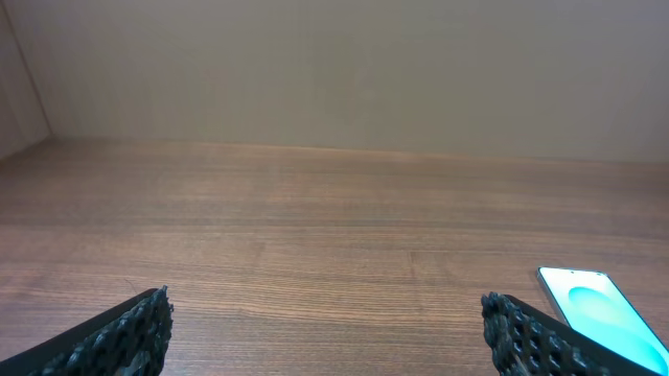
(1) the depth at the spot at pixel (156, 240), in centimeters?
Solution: The spot at pixel (156, 240) appears at a camera distance of 38.7 centimeters.
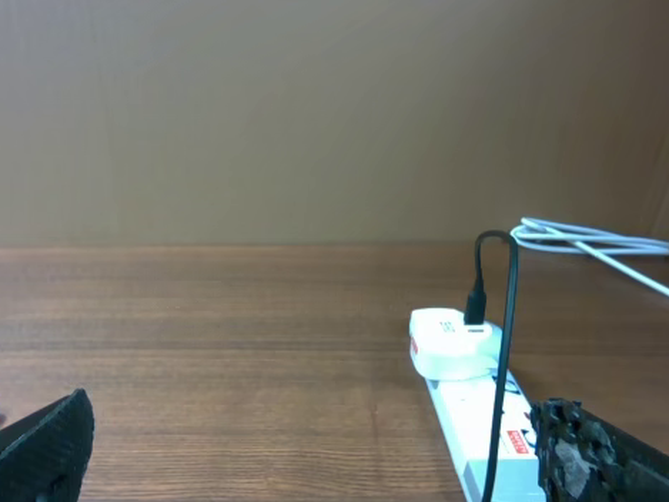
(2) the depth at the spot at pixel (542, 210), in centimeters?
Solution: The spot at pixel (542, 210) appears at a camera distance of 67.3 centimeters.
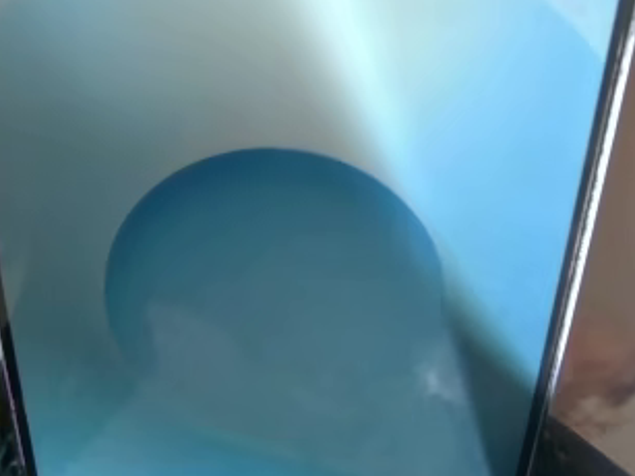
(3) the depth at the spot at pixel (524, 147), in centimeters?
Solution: The spot at pixel (524, 147) appears at a camera distance of 7.6 centimeters.
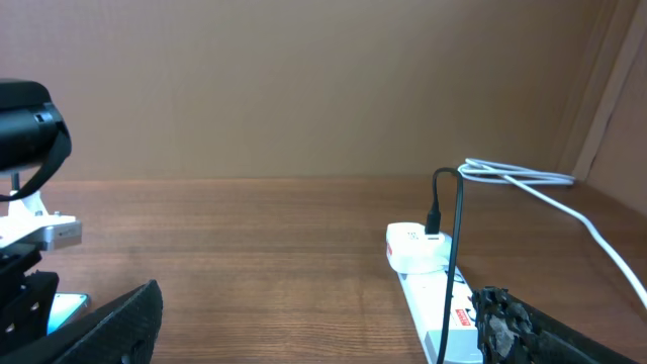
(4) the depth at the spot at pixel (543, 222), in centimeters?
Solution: The spot at pixel (543, 222) appears at a camera distance of 50.3 centimeters.
